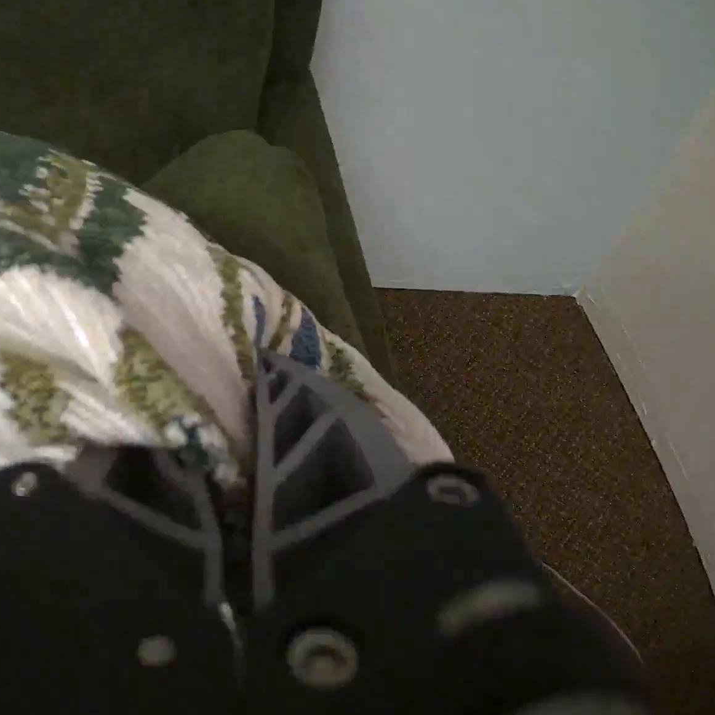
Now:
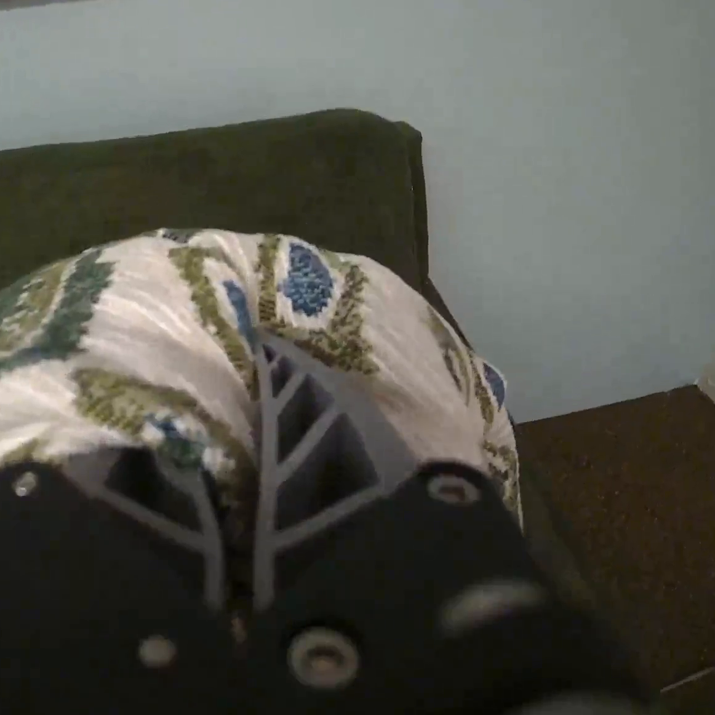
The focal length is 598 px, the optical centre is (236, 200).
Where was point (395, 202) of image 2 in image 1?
out of view
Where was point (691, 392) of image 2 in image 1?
[567, 303]
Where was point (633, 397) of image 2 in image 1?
[509, 292]
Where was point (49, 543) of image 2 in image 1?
on the gripper
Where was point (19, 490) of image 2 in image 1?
on the gripper
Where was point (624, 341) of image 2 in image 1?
[510, 228]
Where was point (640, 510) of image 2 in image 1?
[487, 390]
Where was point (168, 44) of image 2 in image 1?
out of view
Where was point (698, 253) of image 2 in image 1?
[602, 155]
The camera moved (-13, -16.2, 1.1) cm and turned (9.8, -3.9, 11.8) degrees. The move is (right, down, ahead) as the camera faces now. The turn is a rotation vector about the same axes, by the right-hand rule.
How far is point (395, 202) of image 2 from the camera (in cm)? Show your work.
Match in image 1: out of view, so can't triangulate
Depth by eye ≈ 53.9 cm
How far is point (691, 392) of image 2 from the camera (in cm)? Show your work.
Match in image 1: (567, 303)
Lens distortion: too large to triangulate
Depth by eye ≈ 131.7 cm
